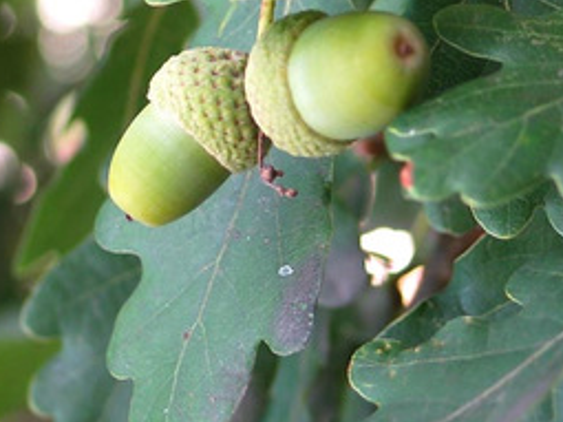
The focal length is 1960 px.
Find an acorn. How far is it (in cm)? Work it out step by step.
Location: (334, 78)
Endpoints: (250, 107), (427, 45)
Size in pixels = sqrt((427 - 250)**2 + (107 - 45)**2) = 188 px
Physical size ~ 2.4 cm
Distance = focal length * physical size / size in pixels = 1960 * 2.4 / 188 = 25.0 cm
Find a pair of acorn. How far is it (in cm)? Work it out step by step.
Location: (270, 98)
Endpoints: (109, 175), (422, 36)
Size in pixels = sqrt((422 - 109)**2 + (175 - 36)**2) = 342 px
Physical size ~ 4.5 cm
Distance = focal length * physical size / size in pixels = 1960 * 4.5 / 342 = 25.8 cm
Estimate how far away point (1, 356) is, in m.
0.413
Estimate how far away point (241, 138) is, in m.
0.271
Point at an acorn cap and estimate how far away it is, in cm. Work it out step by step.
Location: (279, 91)
Endpoints: (272, 23), (296, 155)
Size in pixels = sqrt((296 - 272)**2 + (155 - 23)**2) = 134 px
Physical size ~ 1.8 cm
Distance = focal length * physical size / size in pixels = 1960 * 1.8 / 134 = 26.3 cm
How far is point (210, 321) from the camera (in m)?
0.288
